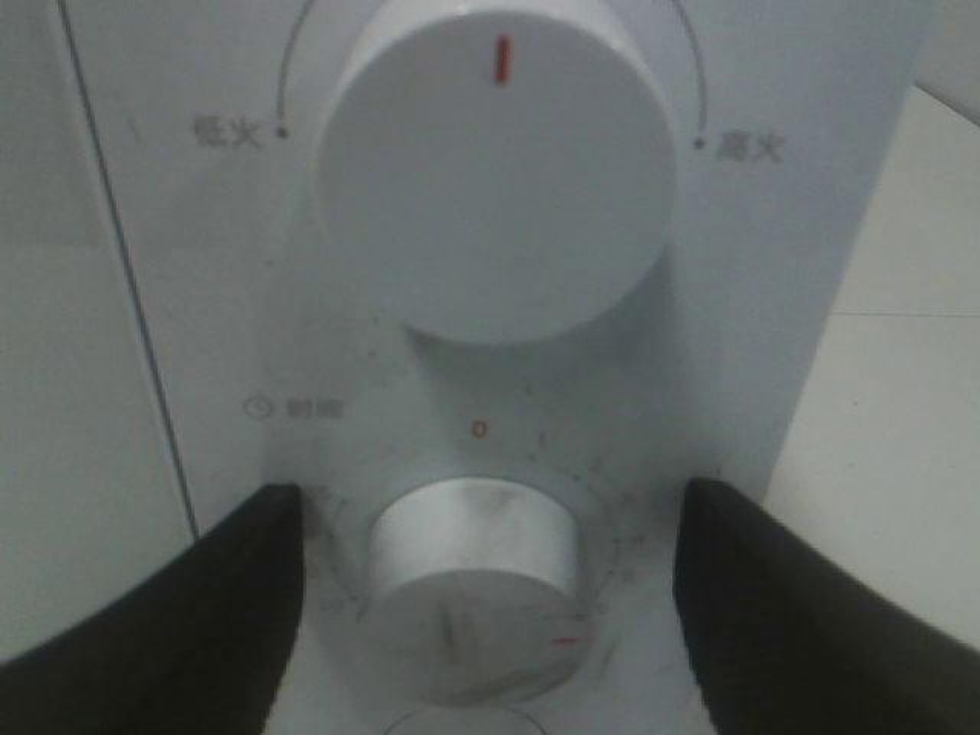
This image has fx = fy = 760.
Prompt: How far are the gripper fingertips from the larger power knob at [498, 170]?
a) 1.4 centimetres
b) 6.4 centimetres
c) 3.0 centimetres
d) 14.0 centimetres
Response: b

